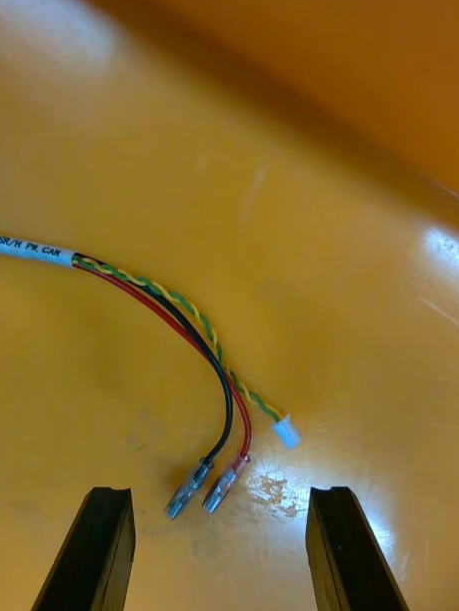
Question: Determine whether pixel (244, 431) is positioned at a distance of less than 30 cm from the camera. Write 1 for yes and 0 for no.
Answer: 1

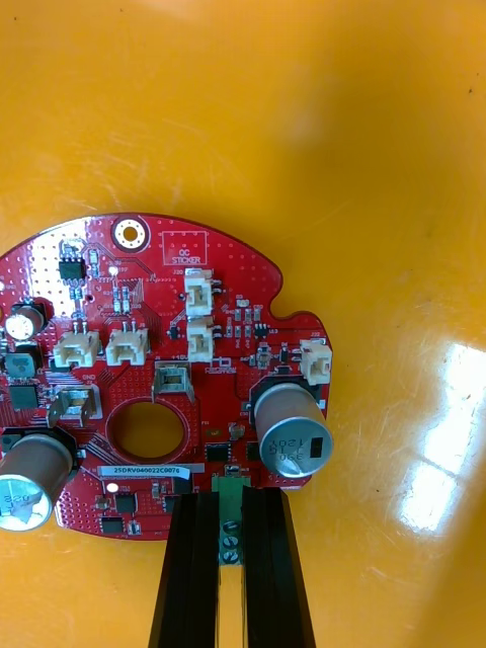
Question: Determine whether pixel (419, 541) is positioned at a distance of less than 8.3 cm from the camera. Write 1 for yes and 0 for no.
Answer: 0

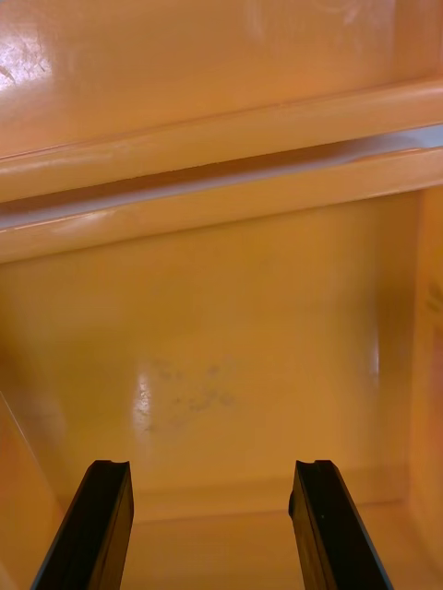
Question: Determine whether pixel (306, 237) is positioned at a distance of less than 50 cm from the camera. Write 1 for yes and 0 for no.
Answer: 1

